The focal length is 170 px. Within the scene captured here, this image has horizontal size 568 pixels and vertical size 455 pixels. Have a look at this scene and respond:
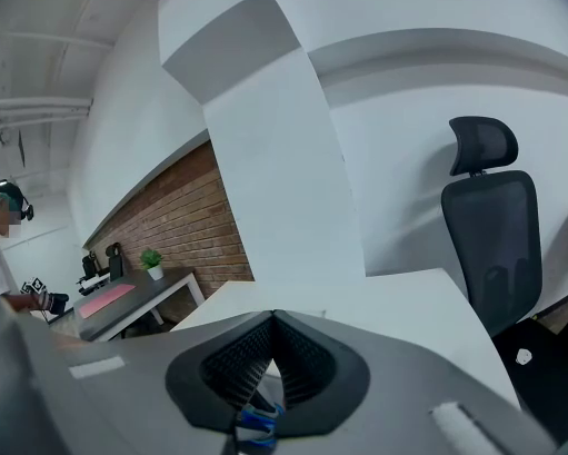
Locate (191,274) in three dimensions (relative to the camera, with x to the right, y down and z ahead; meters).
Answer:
(-0.659, 0.335, 1.080)

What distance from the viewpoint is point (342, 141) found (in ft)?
1.896

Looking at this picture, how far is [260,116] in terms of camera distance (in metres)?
0.465

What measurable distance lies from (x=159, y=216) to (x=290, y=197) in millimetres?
1123

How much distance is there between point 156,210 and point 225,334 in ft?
4.602

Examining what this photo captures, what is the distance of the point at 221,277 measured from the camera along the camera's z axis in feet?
3.383

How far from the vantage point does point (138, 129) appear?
2.438ft

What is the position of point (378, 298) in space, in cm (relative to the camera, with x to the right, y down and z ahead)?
(25.0, 18.6, 39.1)

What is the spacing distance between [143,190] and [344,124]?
4.718 ft

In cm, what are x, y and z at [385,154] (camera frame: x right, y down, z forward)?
(37.1, -26.8, 53.9)

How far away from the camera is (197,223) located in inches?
37.97

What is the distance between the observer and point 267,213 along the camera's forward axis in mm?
556

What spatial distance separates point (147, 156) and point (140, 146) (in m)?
0.110

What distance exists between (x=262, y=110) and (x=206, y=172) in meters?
0.521

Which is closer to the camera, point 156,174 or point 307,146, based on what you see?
point 307,146

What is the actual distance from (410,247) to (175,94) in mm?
1276

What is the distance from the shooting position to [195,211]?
0.944 meters

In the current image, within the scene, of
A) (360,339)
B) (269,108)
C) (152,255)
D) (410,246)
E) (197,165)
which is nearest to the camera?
(360,339)

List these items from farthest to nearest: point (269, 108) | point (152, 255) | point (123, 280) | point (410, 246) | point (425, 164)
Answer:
point (123, 280)
point (152, 255)
point (410, 246)
point (425, 164)
point (269, 108)

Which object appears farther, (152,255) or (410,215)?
(152,255)

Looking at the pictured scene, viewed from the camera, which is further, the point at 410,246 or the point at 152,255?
the point at 152,255

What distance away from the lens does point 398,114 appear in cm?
47.6

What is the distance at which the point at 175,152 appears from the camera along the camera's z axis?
71.1 cm
